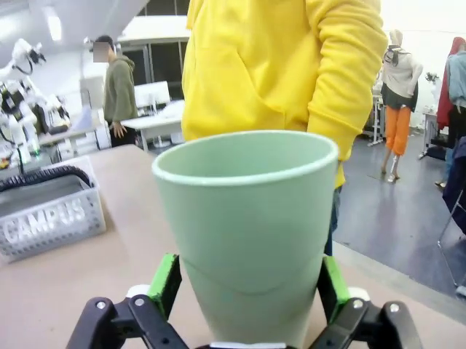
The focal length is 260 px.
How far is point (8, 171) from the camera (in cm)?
155.4
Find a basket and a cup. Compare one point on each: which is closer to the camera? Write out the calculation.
Basket: at (49, 214), depth ≈ 32.0 cm
Cup: at (246, 196), depth ≈ 9.0 cm
Compare the depths: 9.0 < 32.0
Closer: cup
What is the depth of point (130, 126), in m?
1.796
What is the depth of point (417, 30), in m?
2.808
